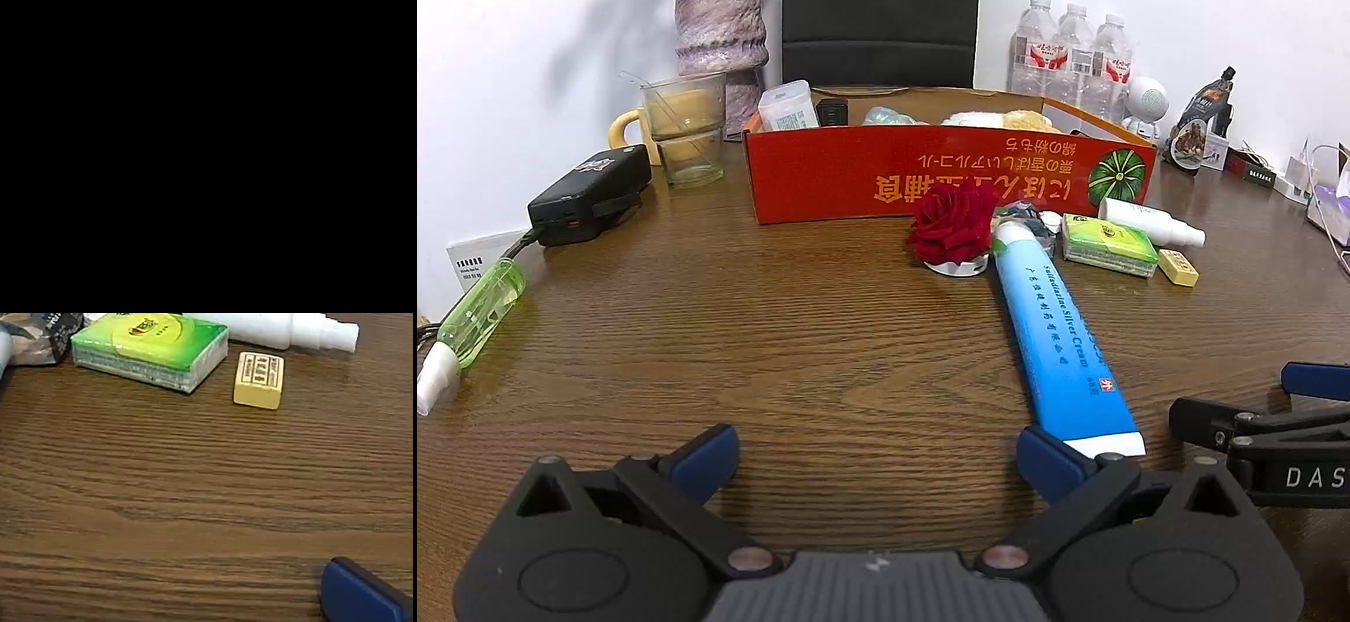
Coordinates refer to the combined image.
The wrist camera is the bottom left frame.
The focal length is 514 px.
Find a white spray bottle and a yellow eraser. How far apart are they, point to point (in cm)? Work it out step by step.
White spray bottle: pixel (265, 316), depth ≈ 26.0 cm
Yellow eraser: pixel (260, 379), depth ≈ 22.9 cm
Offset across the image ≈ 3.9 cm
Depth offset = 26.0 − 22.9 = 3.1 cm
Distance = √(offset across the image² + depth offset²) = √(3.9² + 3.1²) = 5.0 cm
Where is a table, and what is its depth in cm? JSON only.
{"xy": [362, 465], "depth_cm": 20.0}
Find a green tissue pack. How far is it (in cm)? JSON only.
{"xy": [148, 347], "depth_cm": 23.5}
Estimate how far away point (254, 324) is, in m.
0.26
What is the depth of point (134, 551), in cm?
16.7
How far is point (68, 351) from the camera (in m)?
0.27
